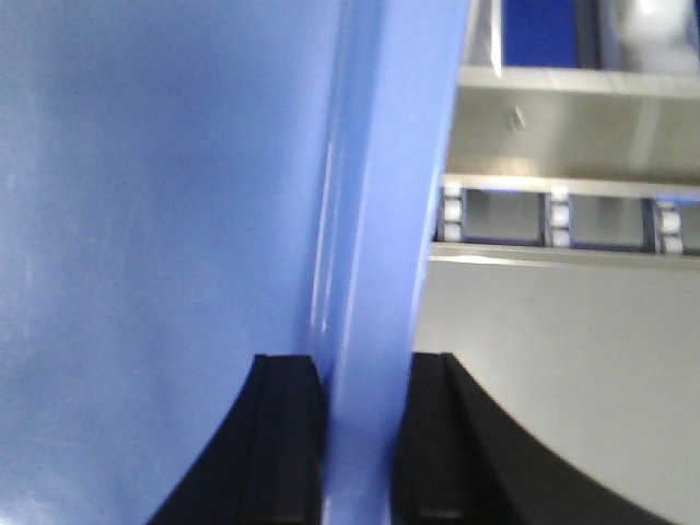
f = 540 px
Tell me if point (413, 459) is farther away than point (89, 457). no
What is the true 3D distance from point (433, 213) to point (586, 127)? 178 mm
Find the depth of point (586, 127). 245 mm
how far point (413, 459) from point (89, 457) 147 mm
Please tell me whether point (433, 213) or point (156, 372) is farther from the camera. point (156, 372)
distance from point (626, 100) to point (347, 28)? 136 mm
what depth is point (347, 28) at 159 mm
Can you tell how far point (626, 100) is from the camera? 229 mm
